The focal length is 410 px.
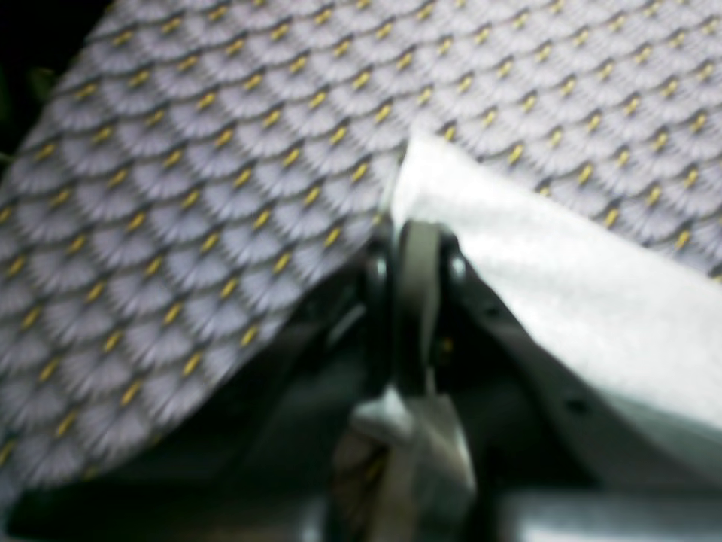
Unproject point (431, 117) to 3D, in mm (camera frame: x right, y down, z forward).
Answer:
(41, -87, 231)

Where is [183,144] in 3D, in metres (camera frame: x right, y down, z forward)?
(-0.096, -0.069, 0.236)

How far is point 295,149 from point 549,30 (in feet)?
0.57

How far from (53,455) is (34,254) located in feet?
0.32

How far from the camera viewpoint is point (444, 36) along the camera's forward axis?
24.7 centimetres

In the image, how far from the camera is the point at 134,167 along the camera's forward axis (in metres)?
0.23

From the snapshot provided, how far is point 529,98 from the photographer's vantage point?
23.1 cm

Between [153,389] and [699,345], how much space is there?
9.79 inches

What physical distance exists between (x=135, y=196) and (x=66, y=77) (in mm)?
95

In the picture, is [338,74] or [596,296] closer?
[596,296]

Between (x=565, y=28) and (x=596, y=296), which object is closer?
(x=596, y=296)

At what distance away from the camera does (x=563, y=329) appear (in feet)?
0.57

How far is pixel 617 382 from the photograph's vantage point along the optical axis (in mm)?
163

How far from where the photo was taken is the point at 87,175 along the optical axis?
0.23 metres

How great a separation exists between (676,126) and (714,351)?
135 millimetres

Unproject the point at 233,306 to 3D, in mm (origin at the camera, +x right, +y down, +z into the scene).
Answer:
(-61, 18, 207)

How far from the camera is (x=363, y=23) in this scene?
0.25 metres

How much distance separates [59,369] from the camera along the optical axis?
20.2 centimetres

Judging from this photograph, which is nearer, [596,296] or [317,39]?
[596,296]

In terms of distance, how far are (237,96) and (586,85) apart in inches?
8.06

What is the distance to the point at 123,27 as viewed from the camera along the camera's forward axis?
0.869ft
